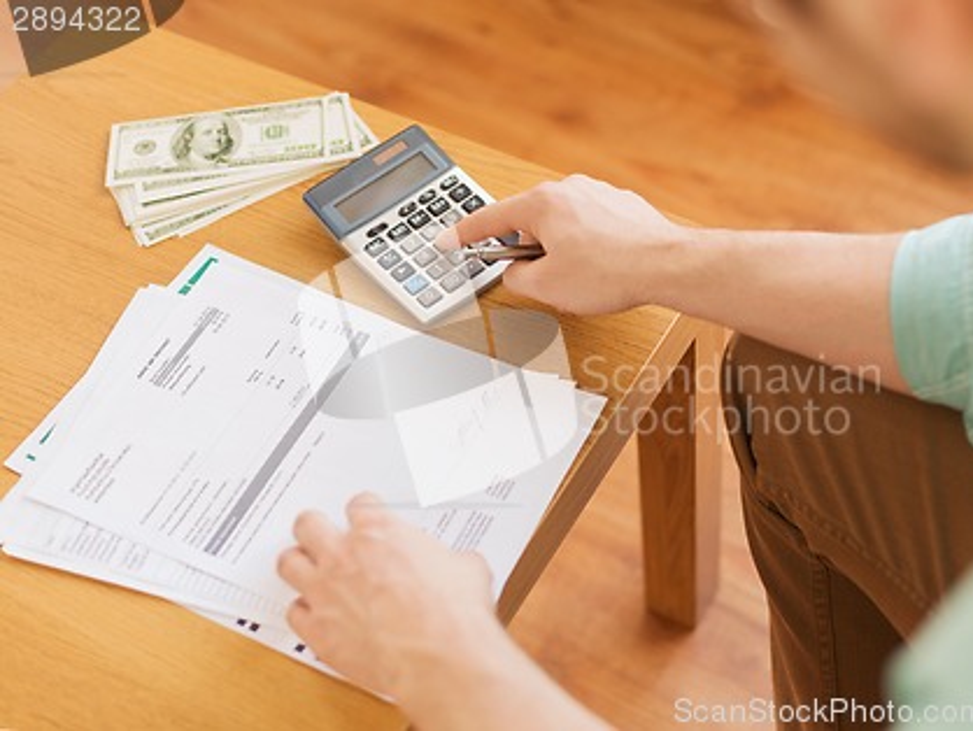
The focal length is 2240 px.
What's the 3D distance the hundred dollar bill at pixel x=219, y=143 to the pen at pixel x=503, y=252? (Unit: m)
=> approx 0.230 m
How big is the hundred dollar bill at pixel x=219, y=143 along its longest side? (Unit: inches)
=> Probably 5.7 in.
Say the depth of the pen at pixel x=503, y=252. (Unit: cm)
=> The pen at pixel x=503, y=252 sits about 137.7 cm away.
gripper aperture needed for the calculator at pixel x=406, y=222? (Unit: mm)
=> Something like 91 mm.
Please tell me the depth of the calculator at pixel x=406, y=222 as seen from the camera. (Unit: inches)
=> Approximately 55.6 in.
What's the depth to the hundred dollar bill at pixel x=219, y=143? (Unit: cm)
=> About 147.9 cm.
